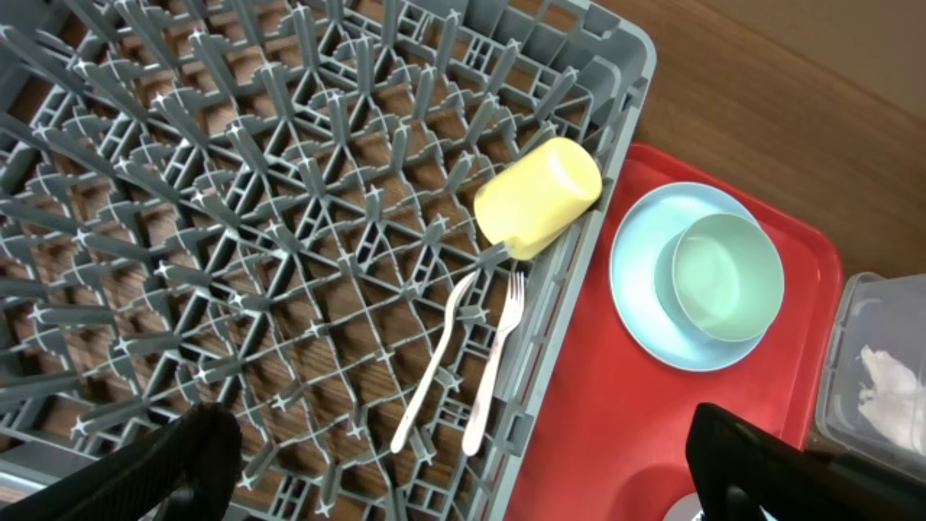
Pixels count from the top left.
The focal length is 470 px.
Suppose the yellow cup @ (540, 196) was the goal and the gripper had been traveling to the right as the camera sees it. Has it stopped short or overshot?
stopped short
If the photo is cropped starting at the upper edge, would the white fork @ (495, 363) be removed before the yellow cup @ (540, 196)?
no
